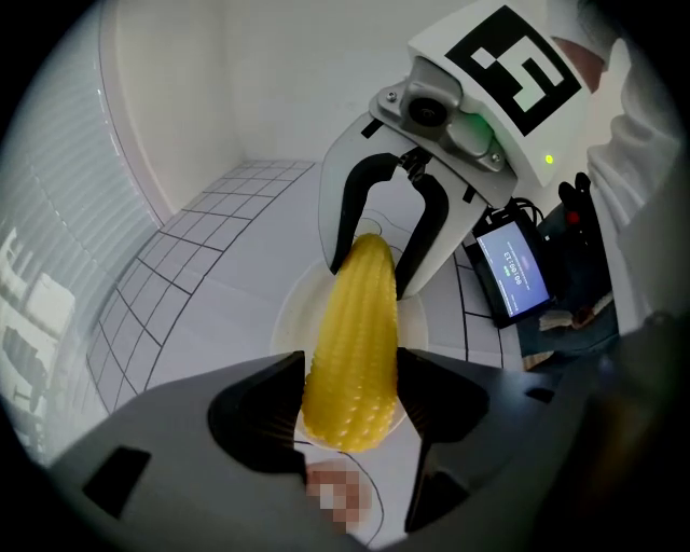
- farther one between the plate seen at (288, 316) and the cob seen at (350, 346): plate
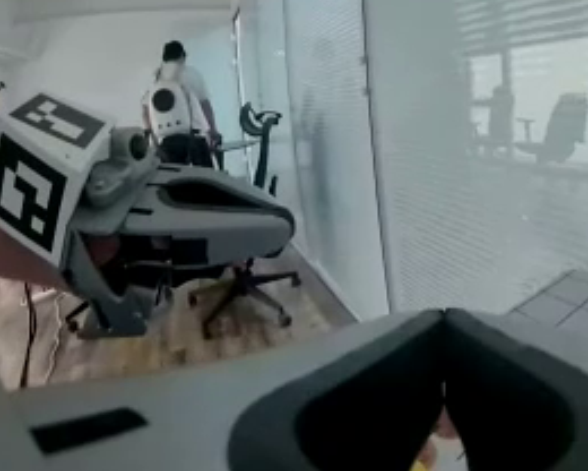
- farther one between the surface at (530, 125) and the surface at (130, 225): surface at (530, 125)
